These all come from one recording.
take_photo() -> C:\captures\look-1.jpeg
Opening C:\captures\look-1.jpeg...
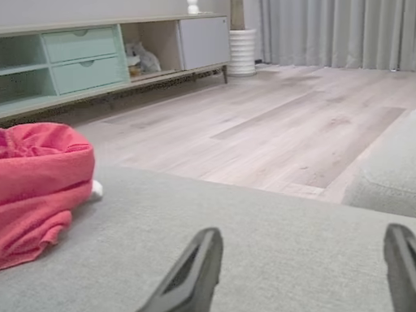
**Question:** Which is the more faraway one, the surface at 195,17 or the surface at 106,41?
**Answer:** The surface at 195,17.

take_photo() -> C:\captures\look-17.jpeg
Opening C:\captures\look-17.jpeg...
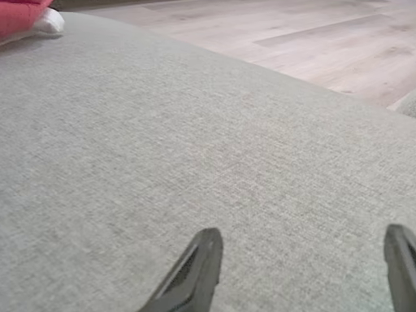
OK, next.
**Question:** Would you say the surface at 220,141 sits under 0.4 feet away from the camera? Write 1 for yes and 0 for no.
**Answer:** 0

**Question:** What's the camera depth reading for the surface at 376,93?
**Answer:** 4.3 feet.

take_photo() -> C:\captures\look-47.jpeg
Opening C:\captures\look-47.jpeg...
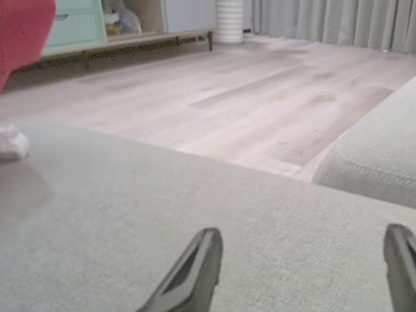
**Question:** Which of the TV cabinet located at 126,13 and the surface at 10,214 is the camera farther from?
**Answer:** The TV cabinet located at 126,13.

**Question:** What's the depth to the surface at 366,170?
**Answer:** 1.6 feet.

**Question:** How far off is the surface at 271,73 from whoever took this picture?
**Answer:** 8.2 feet.

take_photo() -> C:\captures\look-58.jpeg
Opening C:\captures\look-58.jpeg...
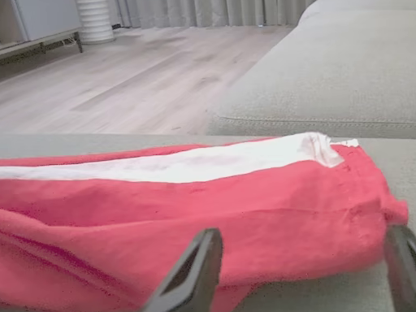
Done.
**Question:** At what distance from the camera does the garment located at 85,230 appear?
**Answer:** 0.6 feet.

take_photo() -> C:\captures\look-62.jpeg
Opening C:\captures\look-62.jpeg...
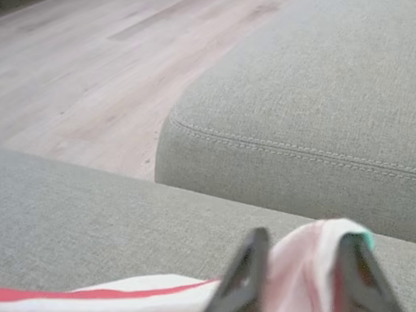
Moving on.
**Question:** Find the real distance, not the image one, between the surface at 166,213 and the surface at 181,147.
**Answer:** 0.6 feet.

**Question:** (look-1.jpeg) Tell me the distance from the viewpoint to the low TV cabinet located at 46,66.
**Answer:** 7.1 feet.

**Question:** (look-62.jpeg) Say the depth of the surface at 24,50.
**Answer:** 5.8 feet.

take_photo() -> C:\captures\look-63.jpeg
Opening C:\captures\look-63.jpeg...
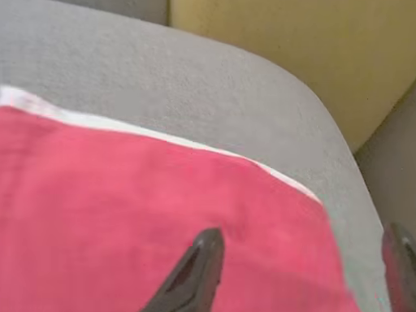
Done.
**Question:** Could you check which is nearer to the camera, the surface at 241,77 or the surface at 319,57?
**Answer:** The surface at 241,77.

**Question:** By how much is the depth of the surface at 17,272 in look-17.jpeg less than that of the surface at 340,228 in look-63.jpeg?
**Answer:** 0.4 feet.

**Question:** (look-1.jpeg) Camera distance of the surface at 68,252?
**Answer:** 1.2 feet.

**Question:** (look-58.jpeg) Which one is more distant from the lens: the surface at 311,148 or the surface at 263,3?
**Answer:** The surface at 263,3.

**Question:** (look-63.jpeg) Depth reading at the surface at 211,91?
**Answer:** 1.0 feet.

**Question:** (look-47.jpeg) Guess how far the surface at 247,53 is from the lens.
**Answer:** 10.1 feet.

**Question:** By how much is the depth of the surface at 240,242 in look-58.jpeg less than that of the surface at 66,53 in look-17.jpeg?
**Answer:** 0.5 feet.

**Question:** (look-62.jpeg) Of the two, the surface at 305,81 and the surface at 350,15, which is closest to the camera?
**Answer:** The surface at 305,81.

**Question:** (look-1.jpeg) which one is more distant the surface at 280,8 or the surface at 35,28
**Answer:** The surface at 280,8.

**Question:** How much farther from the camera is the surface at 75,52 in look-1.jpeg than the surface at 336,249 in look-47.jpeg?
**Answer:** 6.6 feet.

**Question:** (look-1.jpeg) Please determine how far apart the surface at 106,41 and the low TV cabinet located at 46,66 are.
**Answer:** 1.2 feet.

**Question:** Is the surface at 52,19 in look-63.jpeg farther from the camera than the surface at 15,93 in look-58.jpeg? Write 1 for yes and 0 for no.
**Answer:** 0

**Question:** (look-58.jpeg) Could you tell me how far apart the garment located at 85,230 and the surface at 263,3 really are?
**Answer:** 12.2 feet.

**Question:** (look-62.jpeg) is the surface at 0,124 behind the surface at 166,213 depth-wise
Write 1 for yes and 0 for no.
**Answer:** 1

